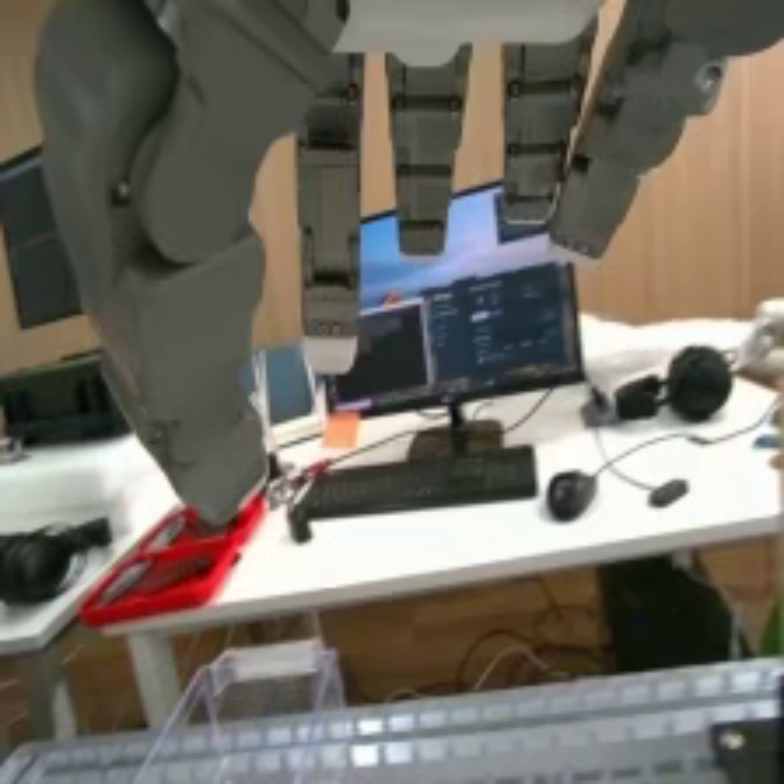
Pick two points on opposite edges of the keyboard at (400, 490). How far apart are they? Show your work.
Real size ~ 41.9 cm
Edges: (291, 511), (532, 465)
Apparent size = sqrt((532 - 291)**2 + (511 - 465)**2) = 245 px
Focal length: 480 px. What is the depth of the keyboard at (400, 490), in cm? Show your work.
Depth = focal length * real size / apparent size = 480 * 41.9 / 245 = 82.1 cm
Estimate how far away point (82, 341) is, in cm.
266.0
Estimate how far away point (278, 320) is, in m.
2.689
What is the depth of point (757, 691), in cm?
32.5
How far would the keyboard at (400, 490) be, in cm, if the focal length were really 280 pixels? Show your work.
Depth = focal length * real size / apparent size = 280 * 41.9 / 245 = 47.9 cm
